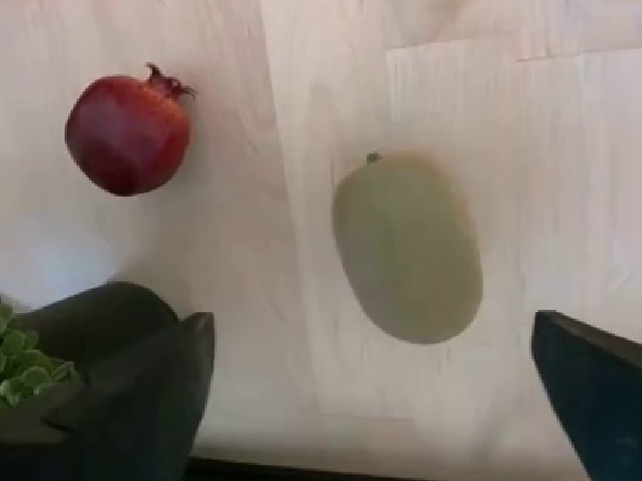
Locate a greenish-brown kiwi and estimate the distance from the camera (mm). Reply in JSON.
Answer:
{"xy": [409, 247], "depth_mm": 160}

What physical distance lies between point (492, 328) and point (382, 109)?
0.104 metres

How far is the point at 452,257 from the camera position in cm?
15.9

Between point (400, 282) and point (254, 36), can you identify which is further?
point (254, 36)

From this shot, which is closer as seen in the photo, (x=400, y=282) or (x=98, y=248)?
(x=400, y=282)

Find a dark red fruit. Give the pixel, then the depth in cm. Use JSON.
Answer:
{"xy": [128, 132], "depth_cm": 18.1}

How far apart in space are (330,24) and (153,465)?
0.164m

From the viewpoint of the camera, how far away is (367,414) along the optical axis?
0.777 ft

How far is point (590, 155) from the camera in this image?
17.3 cm

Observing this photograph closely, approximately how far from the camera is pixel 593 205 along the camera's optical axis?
17.8 centimetres

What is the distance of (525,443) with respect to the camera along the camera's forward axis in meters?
0.217

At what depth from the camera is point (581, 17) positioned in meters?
0.161

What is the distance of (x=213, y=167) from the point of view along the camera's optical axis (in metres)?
0.219

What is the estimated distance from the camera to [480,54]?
174 millimetres

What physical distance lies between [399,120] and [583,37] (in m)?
0.069

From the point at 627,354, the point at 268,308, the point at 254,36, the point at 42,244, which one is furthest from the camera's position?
the point at 42,244

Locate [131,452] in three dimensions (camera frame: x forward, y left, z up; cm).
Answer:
(7.1, 2.8, -3.1)

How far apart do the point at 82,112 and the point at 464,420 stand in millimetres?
208

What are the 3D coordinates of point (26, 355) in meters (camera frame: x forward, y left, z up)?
(0.124, 0.076, -0.030)
